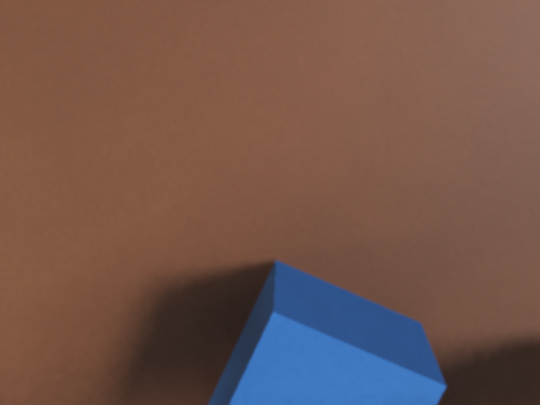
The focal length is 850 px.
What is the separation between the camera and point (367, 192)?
13.0 centimetres

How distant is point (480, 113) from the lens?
0.415ft

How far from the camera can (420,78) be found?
12.5cm

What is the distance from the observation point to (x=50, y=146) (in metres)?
0.129

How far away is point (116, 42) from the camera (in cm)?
12.5

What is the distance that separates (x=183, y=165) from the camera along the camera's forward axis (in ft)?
0.424

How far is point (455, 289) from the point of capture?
133 mm

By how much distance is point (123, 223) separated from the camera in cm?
13.2
